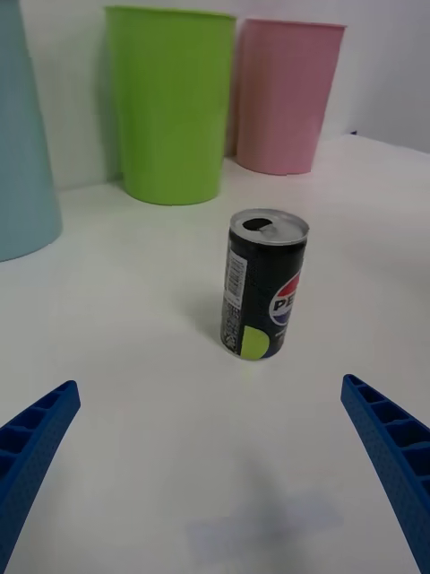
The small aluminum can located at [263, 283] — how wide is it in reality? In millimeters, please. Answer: approximately 50 mm
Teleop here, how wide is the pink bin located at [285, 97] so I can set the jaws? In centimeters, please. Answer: approximately 16.1 cm
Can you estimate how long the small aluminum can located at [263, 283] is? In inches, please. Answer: approximately 4.4 in
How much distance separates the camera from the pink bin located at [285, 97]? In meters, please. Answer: approximately 0.559 m
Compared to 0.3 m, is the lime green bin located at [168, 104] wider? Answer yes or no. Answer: no
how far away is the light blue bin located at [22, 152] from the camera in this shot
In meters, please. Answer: approximately 0.332 m
